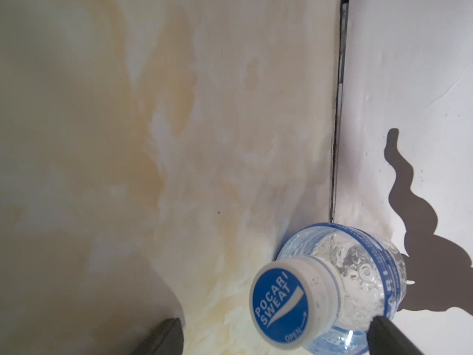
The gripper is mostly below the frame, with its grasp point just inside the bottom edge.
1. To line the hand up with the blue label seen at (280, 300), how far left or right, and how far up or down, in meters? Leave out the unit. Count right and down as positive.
(0.004, -0.011)
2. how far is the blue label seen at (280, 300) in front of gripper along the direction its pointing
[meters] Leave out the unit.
0.006
